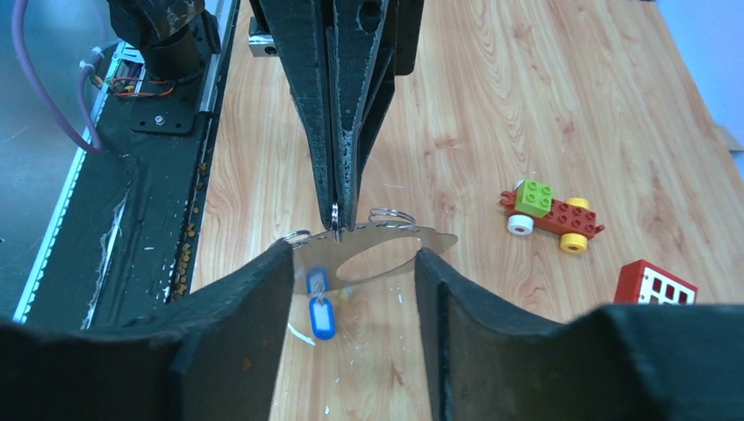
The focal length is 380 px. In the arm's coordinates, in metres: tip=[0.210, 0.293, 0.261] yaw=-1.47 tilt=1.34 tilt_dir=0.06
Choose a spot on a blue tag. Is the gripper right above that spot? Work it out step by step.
Blue tag: at (323, 317)
Going straight down, the gripper lands at: (324, 334)
Error right in the picture ≈ -0.002 m
Error up in the picture ≈ 0.013 m
Picture right, in the arm's axes = (cos(yaw), sin(yaw)) = (cos(-1.47), sin(-1.47)) = (0.101, -0.995)
Picture up, in the arm's axes = (-sin(yaw), cos(yaw)) = (0.995, 0.101)
Move = error right × picture right + error up × picture up = -0.002 × (0.101, -0.995) + 0.013 × (0.995, 0.101) = (0.013, 0.003) m
Target = tip + move = (0.210, 0.293) + (0.013, 0.003) = (0.223, 0.296) m
Length of the move = √(0.013² + 0.003²) = 0.013 m
Lined up (within 0.02 m)? 0.013 < 0.02, so yes
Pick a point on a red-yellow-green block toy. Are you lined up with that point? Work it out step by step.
Red-yellow-green block toy: at (553, 215)
Going straight down, the gripper lands at: (324, 334)
Error right in the picture ≈ 0.246 m
Error up in the picture ≈ 0.128 m
Picture right, in the arm's axes = (cos(yaw), sin(yaw)) = (cos(-1.47), sin(-1.47)) = (0.101, -0.995)
Picture up, in the arm's axes = (-sin(yaw), cos(yaw)) = (0.995, 0.101)
Move = error right × picture right + error up × picture up = 0.246 × (0.101, -0.995) + 0.128 × (0.995, 0.101) = (0.152, -0.232) m
Target = tip + move = (0.210, 0.293) + (0.152, -0.232) = (0.362, 0.061) m
Length of the move = √(0.152² + (-0.232)²) = 0.277 m
Lined up (within 0.02 m)? 0.277 ≥ 0.02, so no
